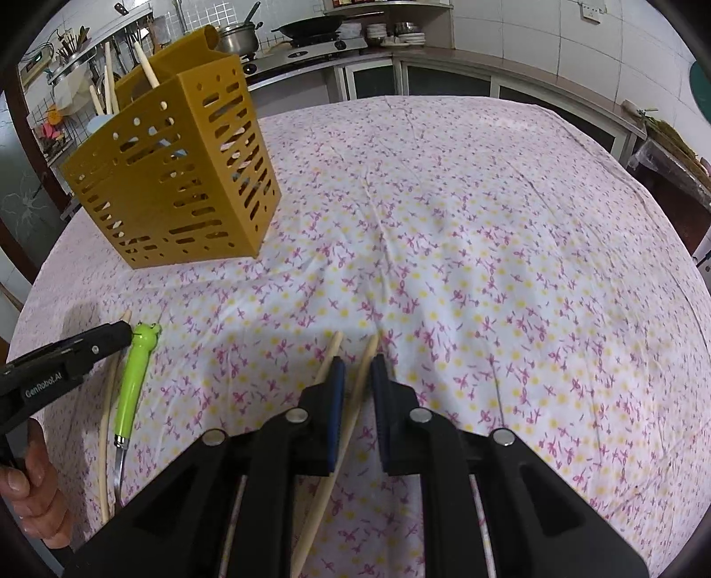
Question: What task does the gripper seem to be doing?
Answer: It seems to be picking up chopsticks from the table.

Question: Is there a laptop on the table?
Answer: No, there is no laptop on the table.

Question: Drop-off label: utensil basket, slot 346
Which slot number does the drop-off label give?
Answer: Slot 346

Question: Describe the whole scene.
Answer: A gripper reaches over a table covered with a white cloth that has a small pink and yellow floral pattern. Pale wooden sticks, a utensil with a green handle and a mustard-yellow slotted basket are on the table, and a hand is visible at the left edge. Behind the table is a kitchen counter with a stove, pans and stacked dishes.

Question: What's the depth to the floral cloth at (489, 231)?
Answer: About 165 mm

